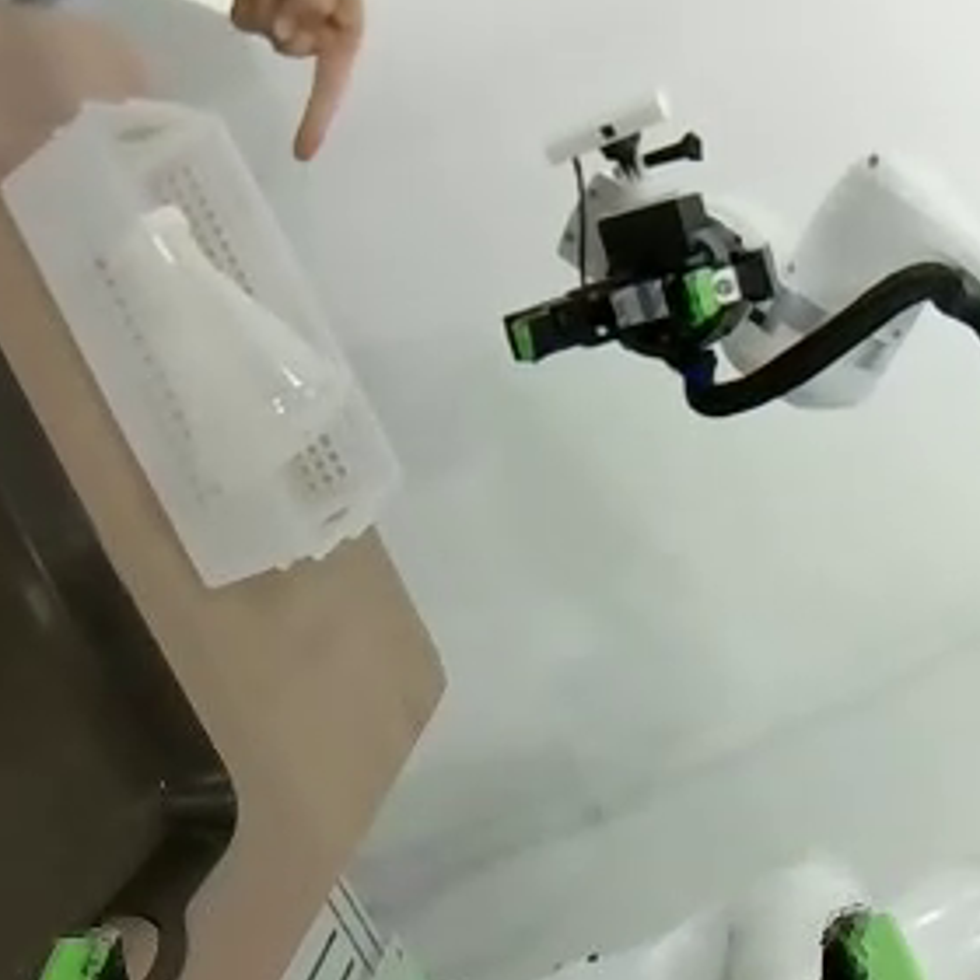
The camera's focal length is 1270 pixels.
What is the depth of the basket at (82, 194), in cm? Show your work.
Actual size ≈ 27.9 cm
Edges: (87, 107), (317, 556)
Size in the image = √((317 − 87)² + (556 − 107)²) = 504 px
Distance = focal length × actual size ÷ size in the image = 1270 × 27.9 ÷ 504 = 70.3 cm
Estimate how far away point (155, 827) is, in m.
0.574
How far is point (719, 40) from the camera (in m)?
1.322
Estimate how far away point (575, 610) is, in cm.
165.1
